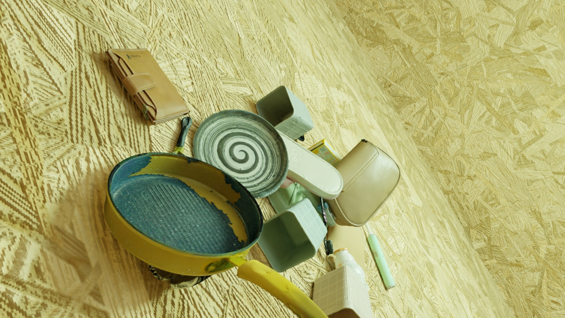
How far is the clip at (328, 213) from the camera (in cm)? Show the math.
Edge pixels: (320, 204), (331, 226)
True span parallel to the image plane: about 5.4 cm
Apparent span = sqrt((331 - 320)^2 + (226 - 204)^2) = 25 px
Focal length: about 410 px
Depth = focal length * true span / apparent span = 410 * 5.4 / 25 = 88.6 cm
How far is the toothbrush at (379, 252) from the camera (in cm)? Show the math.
Edge pixels: (365, 224), (391, 288)
True span parallel to the image plane: about 18.8 cm
Apparent span = sqrt((391 - 365)^2 + (288 - 224)^2) = 69 px
Depth = focal length * true span / apparent span = 410 * 18.8 / 69 = 111.7 cm
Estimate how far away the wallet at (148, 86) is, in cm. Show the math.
Edge pixels: (122, 49), (172, 119)
True span parallel to the image plane: about 14.0 cm
Apparent span = sqrt((172 - 122)^2 + (119 - 49)^2) = 86 px
Depth = focal length * true span / apparent span = 410 * 14.0 / 86 = 66.7 cm
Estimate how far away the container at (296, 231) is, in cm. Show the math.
Edge pixels: (263, 253), (322, 220)
True span parallel to the image plane: about 12.3 cm
Apparent span = sqrt((322 - 263)^2 + (253 - 220)^2) = 68 px
Depth = focal length * true span / apparent span = 410 * 12.3 / 68 = 74.2 cm
